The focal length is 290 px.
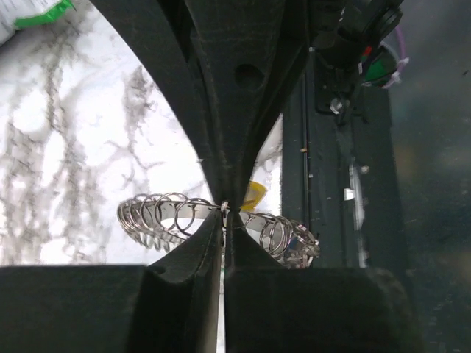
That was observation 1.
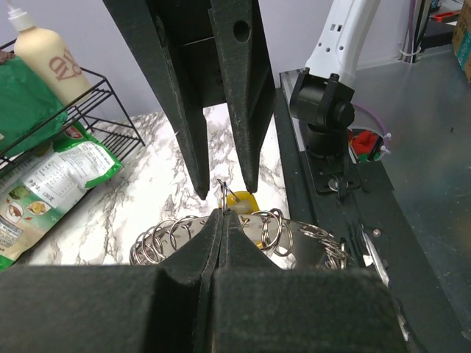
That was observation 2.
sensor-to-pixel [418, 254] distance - 36 centimeters
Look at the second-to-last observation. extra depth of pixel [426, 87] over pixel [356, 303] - 41 centimeters
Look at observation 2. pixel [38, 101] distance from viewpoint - 46 centimeters
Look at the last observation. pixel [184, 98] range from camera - 15 centimeters
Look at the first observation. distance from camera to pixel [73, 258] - 32 centimeters
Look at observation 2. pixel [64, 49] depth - 50 centimeters
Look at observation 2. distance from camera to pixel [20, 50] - 46 centimeters
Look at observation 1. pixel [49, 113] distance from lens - 37 centimeters
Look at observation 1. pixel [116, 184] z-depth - 35 centimeters
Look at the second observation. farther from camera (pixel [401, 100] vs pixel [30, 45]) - Pixel [401, 100]
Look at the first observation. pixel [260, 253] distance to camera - 9 centimeters
